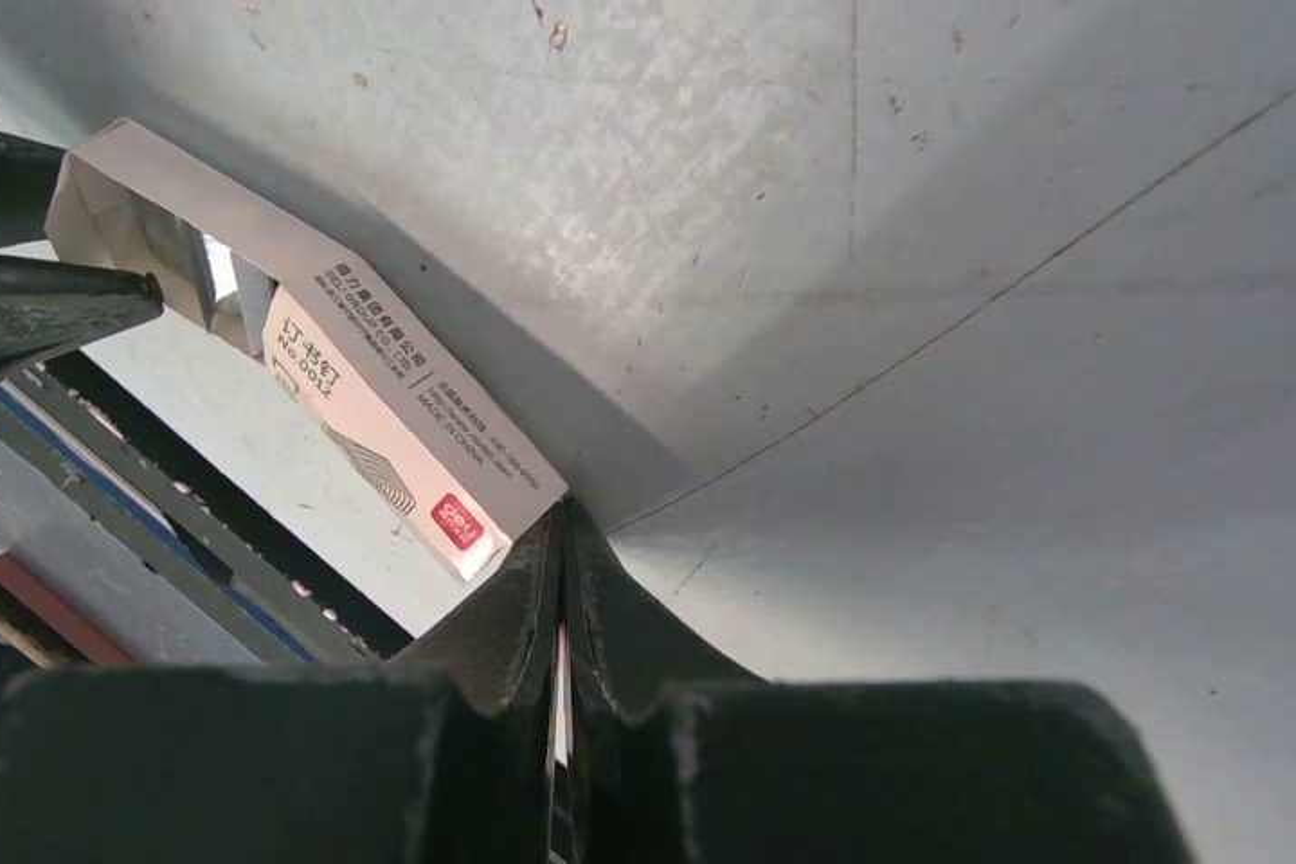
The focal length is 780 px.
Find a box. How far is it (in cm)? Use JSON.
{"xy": [152, 215], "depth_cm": 13.8}
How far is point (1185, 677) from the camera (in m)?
0.099
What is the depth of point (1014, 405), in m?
0.087
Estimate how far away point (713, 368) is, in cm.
10.7
